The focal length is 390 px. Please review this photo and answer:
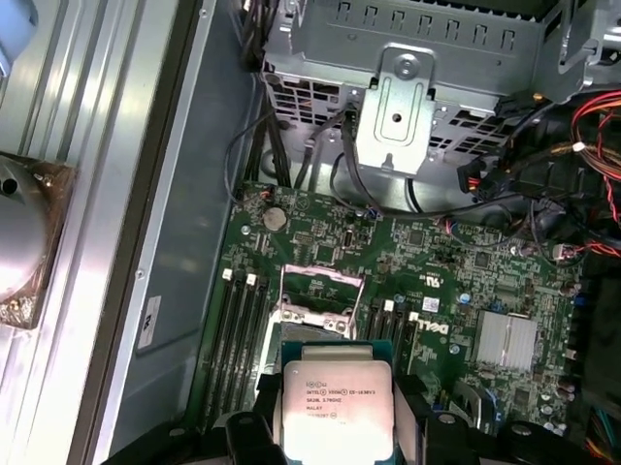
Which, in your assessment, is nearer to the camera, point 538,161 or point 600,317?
point 538,161

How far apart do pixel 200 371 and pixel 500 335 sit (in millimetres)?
253

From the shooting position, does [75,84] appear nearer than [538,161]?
No

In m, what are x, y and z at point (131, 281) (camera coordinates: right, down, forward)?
(-0.087, 0.021, 0.186)

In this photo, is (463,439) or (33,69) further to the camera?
(33,69)

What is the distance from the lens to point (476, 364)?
0.318 meters

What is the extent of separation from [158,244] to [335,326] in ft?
0.581

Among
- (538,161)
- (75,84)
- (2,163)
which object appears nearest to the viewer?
(538,161)

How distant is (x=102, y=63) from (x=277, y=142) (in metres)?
0.199

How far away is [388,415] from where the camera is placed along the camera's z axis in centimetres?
14.5

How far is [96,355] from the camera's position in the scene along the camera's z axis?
18.2 centimetres

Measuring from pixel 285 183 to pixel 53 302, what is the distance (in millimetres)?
247

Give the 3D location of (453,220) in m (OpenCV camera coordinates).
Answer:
(0.122, -0.014, 0.326)

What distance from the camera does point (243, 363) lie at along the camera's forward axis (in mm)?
326

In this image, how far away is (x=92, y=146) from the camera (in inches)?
14.56

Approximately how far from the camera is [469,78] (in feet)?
0.844

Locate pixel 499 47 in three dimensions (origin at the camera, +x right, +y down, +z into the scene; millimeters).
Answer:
(128, -129, 257)

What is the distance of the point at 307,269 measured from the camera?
1.082 feet

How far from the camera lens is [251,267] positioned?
1.091ft

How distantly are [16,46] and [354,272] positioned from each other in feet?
0.929

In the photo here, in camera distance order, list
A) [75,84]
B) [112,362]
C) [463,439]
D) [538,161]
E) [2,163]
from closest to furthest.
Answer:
1. [463,439]
2. [112,362]
3. [538,161]
4. [2,163]
5. [75,84]

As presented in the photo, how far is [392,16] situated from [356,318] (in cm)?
23.1

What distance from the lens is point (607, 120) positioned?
0.815ft
